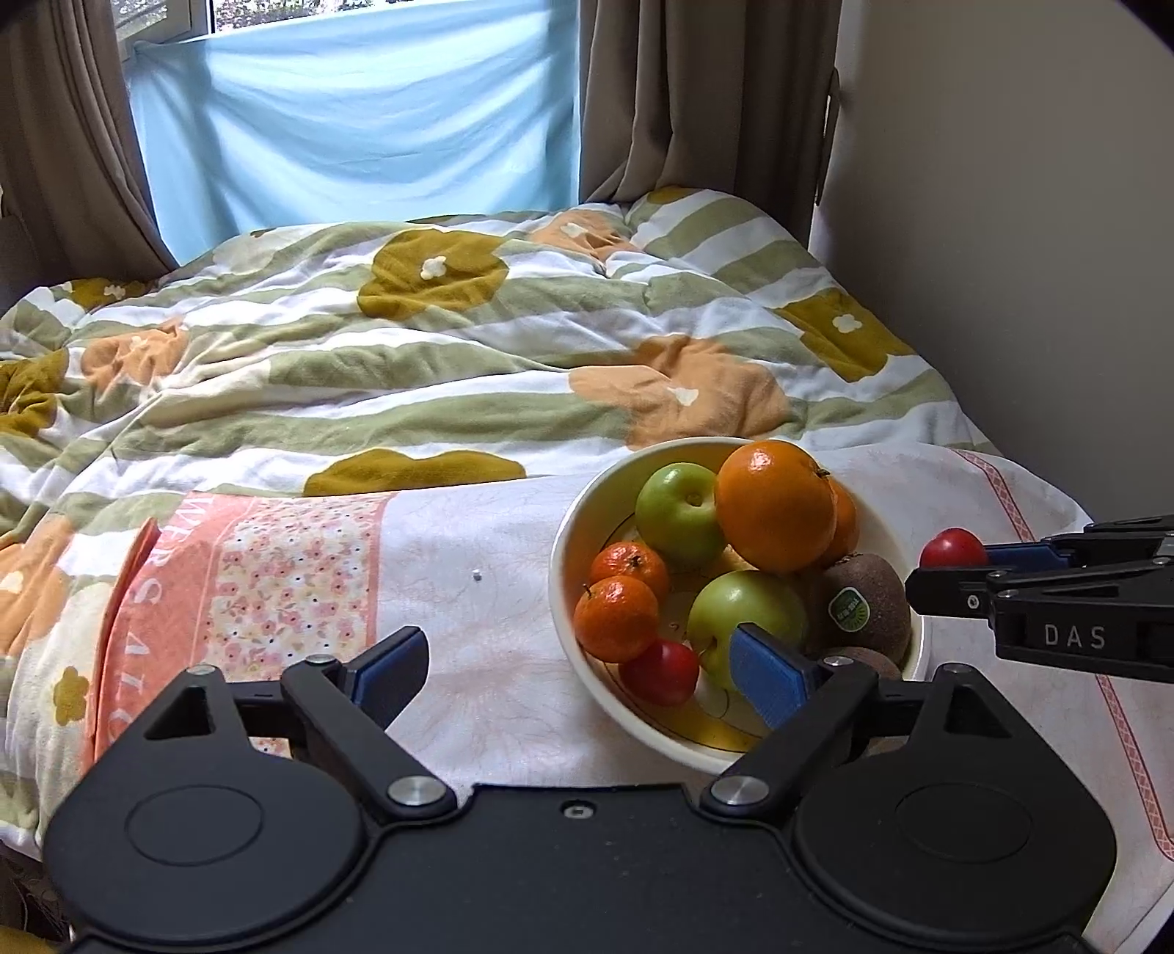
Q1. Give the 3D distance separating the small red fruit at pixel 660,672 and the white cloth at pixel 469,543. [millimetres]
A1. 133 millimetres

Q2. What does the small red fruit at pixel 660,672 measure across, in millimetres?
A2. 34 millimetres

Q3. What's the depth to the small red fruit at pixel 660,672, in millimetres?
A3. 226 millimetres

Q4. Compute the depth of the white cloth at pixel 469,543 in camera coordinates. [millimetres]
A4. 303 millimetres

